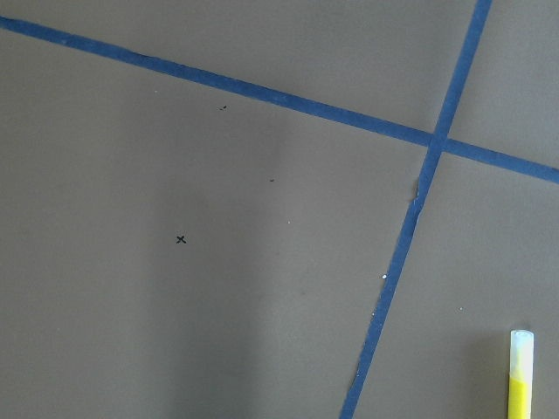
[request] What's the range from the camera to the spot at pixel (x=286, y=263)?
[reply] approx. 0.313 m
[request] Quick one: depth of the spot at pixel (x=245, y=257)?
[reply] approx. 0.314 m
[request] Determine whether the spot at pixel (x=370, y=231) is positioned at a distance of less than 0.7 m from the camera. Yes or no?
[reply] yes
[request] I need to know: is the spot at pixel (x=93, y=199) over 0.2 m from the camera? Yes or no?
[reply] yes
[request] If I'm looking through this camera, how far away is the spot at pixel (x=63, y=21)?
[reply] approx. 0.299 m
